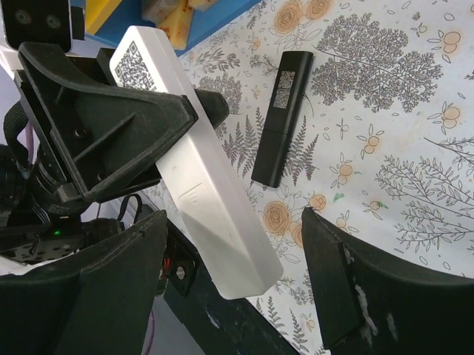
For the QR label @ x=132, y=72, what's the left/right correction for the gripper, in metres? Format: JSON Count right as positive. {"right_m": -0.054}
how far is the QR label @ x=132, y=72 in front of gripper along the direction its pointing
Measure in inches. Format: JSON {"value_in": 2.3}
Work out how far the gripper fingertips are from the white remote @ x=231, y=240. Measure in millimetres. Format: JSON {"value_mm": 12}
